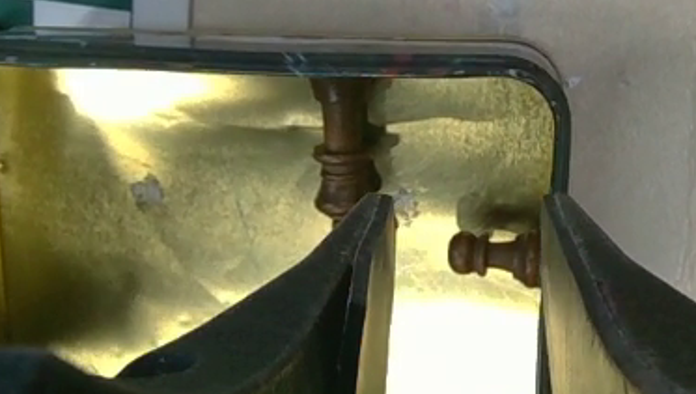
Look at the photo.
I'd like to know which is nearer the camera: pixel column 219, row 333 or pixel column 515, row 230. Answer in a sentence. Looking at pixel column 219, row 333 and pixel column 515, row 230, what sits nearer the lens is pixel column 219, row 333.
checking depth order, pixel column 534, row 122 or pixel column 594, row 316 nearer the camera? Answer in a sentence. Looking at pixel column 534, row 122 and pixel column 594, row 316, the camera sits closer to pixel column 594, row 316.
I want to know how far pixel column 219, row 333 is from pixel column 594, row 316. I need it in m. Answer in a sentence. The straight-line distance between pixel column 219, row 333 and pixel column 594, row 316 is 0.040 meters.
I want to know how far pixel column 306, row 98 is from the camera. I need it in m. Answer in a sentence. The distance from the camera to pixel column 306, row 98 comes out to 0.236 meters.
